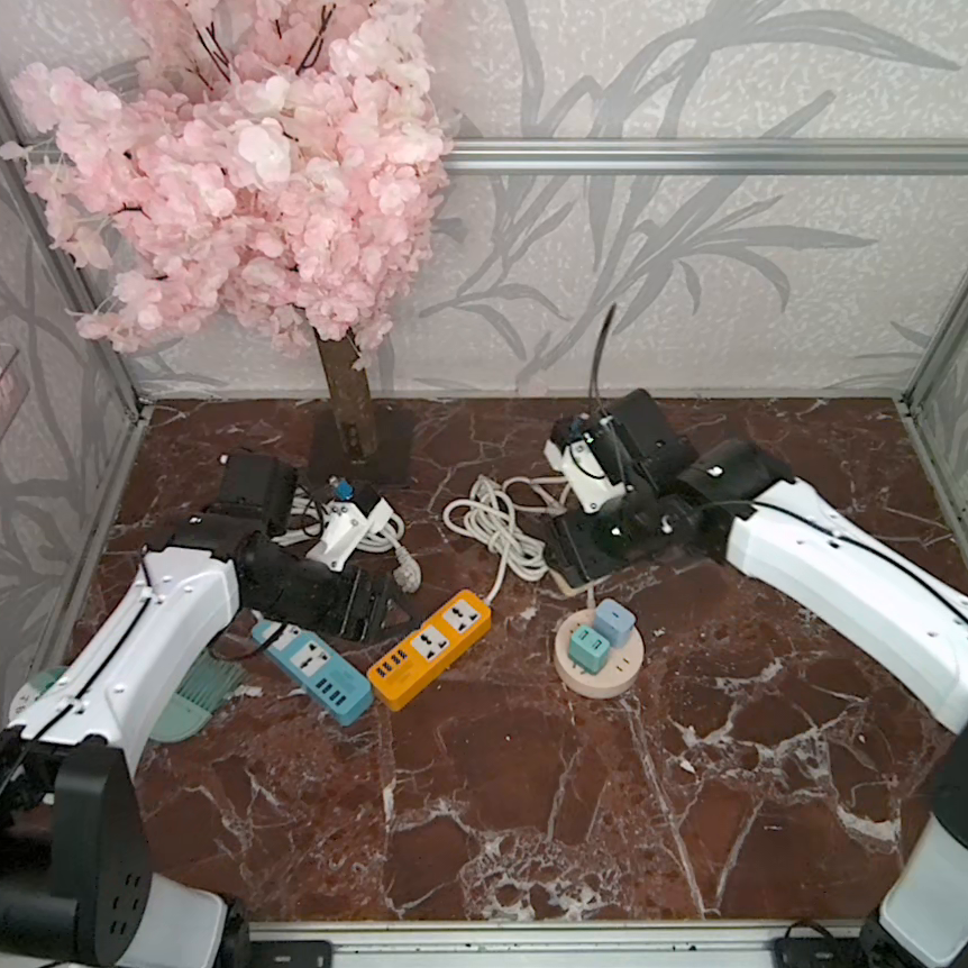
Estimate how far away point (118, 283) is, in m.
0.73
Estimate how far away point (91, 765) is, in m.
0.43
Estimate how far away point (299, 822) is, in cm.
84.9
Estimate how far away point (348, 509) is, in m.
0.78
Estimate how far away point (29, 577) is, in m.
1.02
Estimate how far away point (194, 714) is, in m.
0.92
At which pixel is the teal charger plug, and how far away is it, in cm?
(585, 650), 89.4 cm
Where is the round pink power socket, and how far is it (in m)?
(623, 667), 0.928 m
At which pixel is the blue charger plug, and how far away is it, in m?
(613, 623), 0.922 m
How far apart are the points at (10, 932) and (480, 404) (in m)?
0.89
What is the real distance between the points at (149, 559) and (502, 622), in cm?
49.7
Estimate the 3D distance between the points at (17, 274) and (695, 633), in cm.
92.0
